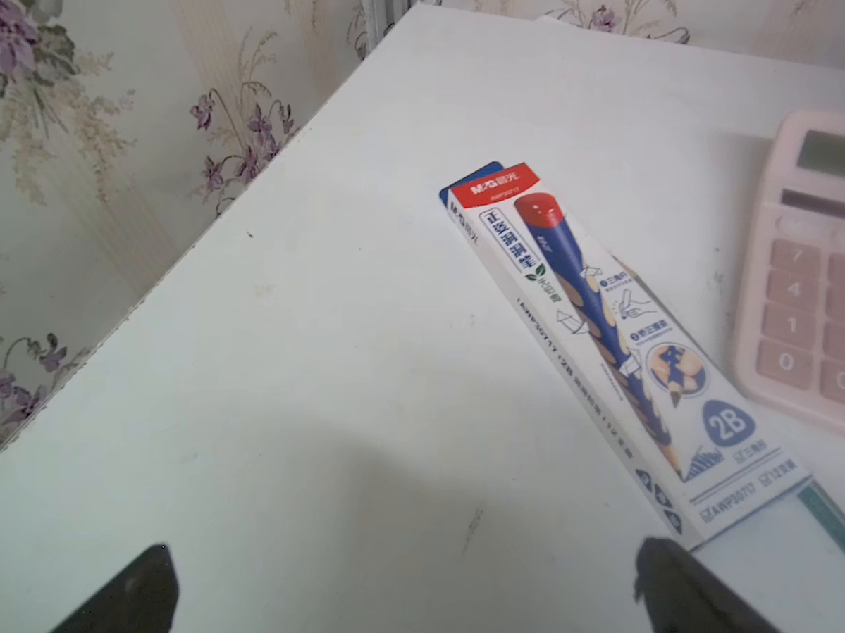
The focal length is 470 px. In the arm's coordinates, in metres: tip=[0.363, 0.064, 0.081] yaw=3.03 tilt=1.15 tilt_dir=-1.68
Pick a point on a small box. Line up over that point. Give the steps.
Small box: pixel (676, 422)
Where the gripper would land: (419, 619)
Gap right in the image ≈ 0.096 m
Gap up in the image ≈ 0.055 m
Image right, in the arm's axes = (cos(yaw), sin(yaw)) = (cos(3.03), sin(3.03)) = (-0.994, 0.111)
Image up, in the arm's axes = (-sin(yaw), cos(yaw)) = (-0.111, -0.994)
Move = gap right × image right + gap up × image up = 0.096 × (-0.994, 0.111) + 0.055 × (-0.111, -0.994) = (-0.102, -0.044) m
Goal = tip + move = (0.363, 0.064) + (-0.102, -0.044) = (0.261, 0.020) m
Length of the move = √((-0.102)² + (-0.044)²) = 0.111 m
Lined up to begin with (within 0.02 m)? 0.111 ≥ 0.02, so no
